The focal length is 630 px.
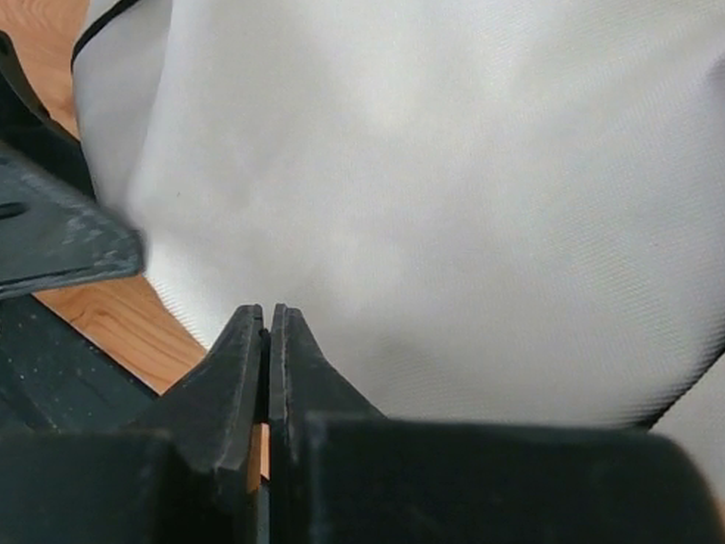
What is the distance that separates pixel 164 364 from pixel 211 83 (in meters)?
0.155

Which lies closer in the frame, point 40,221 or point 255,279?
point 40,221

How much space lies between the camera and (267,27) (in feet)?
0.675

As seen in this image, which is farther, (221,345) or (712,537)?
(221,345)

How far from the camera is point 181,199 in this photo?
19.3cm

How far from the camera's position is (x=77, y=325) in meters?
0.336

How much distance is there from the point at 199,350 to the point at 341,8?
168 millimetres

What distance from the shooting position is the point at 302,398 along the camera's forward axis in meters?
0.091

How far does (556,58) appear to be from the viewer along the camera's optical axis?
178 millimetres

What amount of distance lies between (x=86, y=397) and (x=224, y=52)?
21.2cm

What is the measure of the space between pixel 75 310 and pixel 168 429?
295mm

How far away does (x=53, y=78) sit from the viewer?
1.215 feet

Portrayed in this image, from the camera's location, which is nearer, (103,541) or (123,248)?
(103,541)

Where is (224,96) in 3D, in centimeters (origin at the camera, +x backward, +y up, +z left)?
(-20.2, 5.8, 4.6)

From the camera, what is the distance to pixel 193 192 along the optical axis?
19.4 cm

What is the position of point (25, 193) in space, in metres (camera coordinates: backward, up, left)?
(-0.161, 0.021, 0.092)

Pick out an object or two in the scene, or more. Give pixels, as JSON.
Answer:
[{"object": "cream fabric", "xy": [472, 180]}]

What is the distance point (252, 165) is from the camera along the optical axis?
19.9 cm
